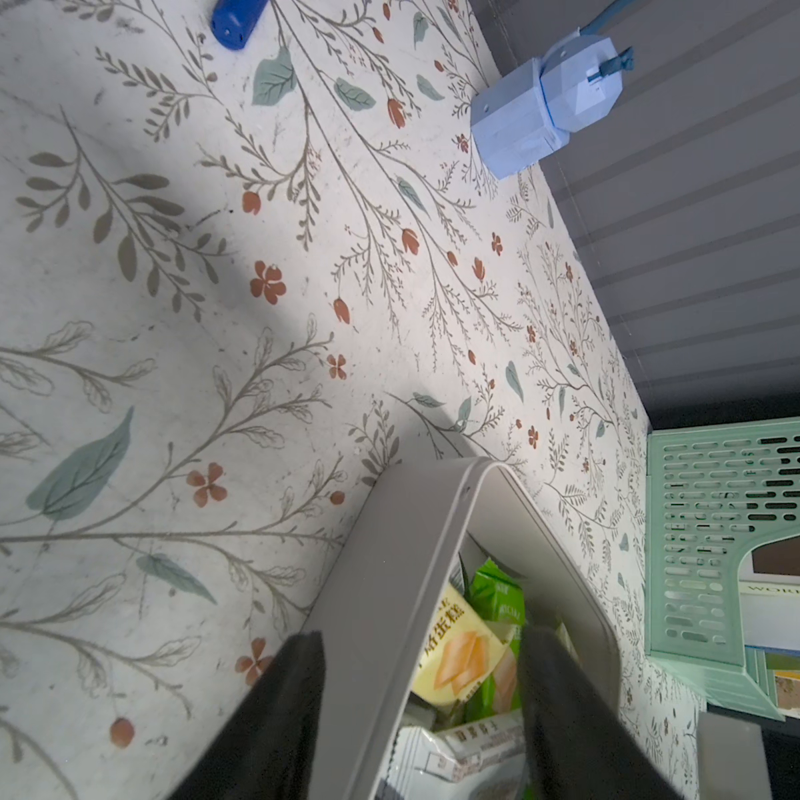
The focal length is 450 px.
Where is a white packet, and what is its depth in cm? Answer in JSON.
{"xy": [467, 762], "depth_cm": 17.8}
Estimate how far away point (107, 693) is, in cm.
12.8
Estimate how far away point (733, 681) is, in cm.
47.2
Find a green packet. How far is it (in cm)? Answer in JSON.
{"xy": [493, 595], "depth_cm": 23.8}
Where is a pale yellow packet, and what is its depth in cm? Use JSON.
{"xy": [463, 654], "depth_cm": 19.7}
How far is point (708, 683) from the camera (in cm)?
52.2
